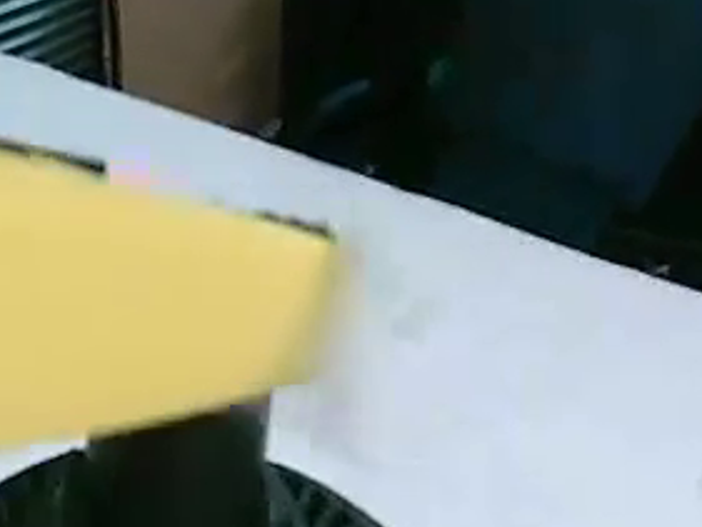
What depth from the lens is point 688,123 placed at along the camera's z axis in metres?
0.387

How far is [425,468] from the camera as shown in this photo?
0.303m

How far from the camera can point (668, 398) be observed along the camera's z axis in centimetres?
35.2

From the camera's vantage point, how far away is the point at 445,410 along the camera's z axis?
32.6cm

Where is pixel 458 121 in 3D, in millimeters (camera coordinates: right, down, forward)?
(38, -51, 422)

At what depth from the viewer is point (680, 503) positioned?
31.1cm

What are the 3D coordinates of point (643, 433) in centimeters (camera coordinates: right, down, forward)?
(8.1, 4.8, 33.5)

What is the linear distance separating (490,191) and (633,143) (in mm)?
52

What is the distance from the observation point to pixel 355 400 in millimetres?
323

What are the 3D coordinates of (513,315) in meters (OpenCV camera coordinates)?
(0.051, 0.017, 0.377)

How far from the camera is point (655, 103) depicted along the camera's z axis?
388 mm

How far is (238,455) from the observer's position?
11.6 centimetres

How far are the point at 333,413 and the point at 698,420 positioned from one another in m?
0.107

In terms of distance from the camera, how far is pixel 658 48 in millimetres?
383
